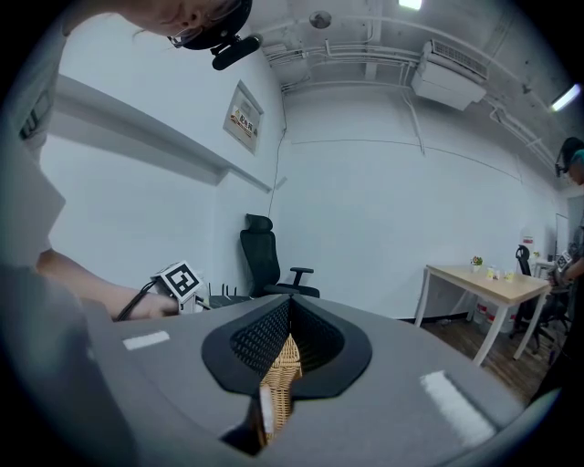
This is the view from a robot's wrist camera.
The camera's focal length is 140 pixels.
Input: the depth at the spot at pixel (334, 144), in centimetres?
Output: Around 142.0 centimetres.
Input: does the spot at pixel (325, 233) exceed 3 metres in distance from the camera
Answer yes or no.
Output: No.
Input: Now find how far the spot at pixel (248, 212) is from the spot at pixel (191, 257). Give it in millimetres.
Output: Around 612 millimetres.
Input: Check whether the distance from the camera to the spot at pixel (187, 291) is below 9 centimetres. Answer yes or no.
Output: No.
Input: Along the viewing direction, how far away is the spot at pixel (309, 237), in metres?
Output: Around 1.461 metres.
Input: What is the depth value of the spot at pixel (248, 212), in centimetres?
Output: Around 121.3 centimetres.
